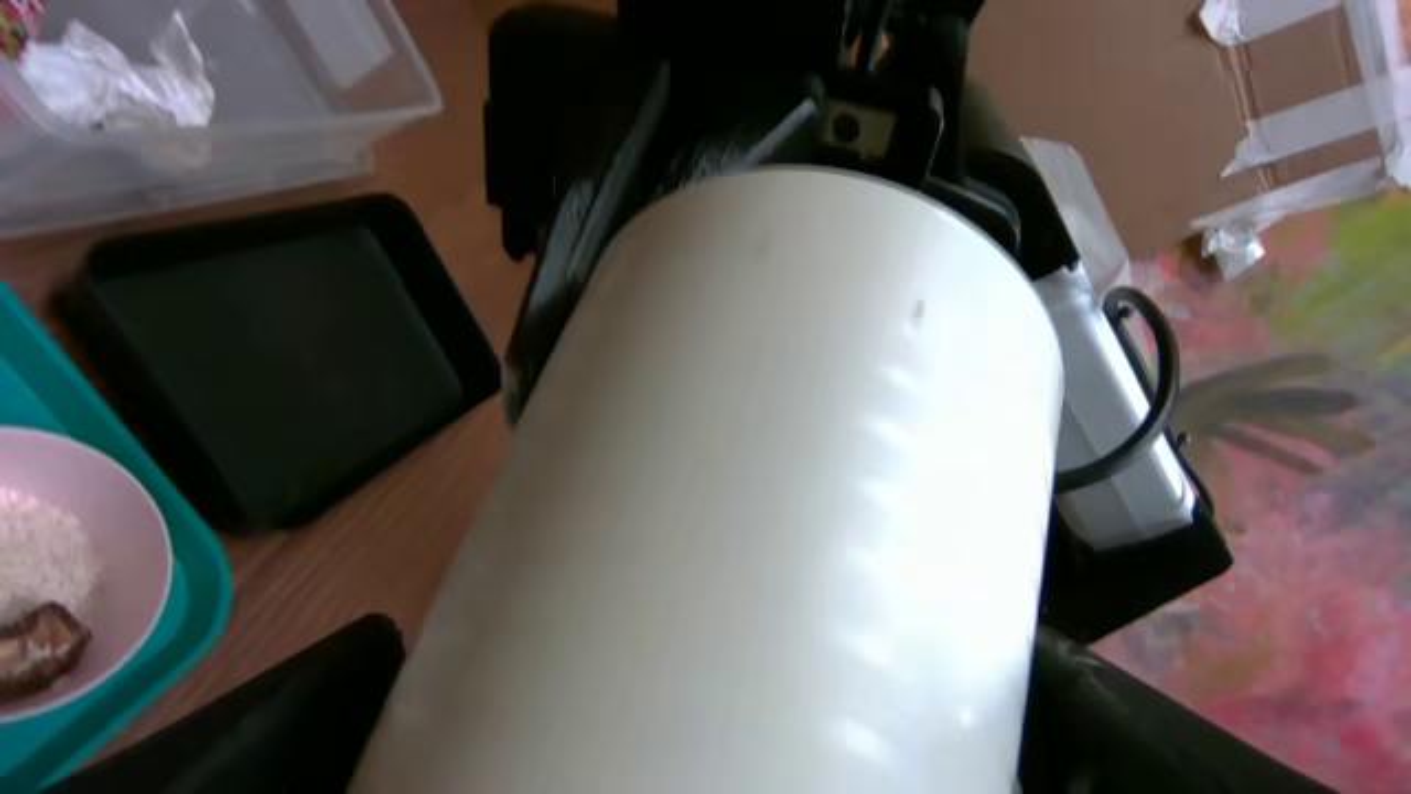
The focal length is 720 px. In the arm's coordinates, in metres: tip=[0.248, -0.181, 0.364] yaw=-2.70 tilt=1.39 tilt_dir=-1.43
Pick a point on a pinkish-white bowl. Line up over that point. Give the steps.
Pinkish-white bowl: at (56, 470)
Where the gripper would land: (700, 651)
Error right in the picture ≈ -0.013 m
Error up in the picture ≈ 0.164 m
Picture right, in the arm's axes = (cos(yaw), sin(yaw)) = (cos(-2.70), sin(-2.70)) = (-0.904, -0.427)
Picture up, in the arm's axes = (-sin(yaw), cos(yaw)) = (0.427, -0.904)
Move = error right × picture right + error up × picture up = -0.013 × (-0.904, -0.427) + 0.164 × (0.427, -0.904) = (0.082, -0.143) m
Goal = tip + move = (0.248, -0.181) + (0.082, -0.143) = (0.330, -0.324) m
Distance to move = √(0.082² + (-0.143)²) = 0.165 m
Lined up before the move (within 0.02 m)? 0.165 ≥ 0.02, so no
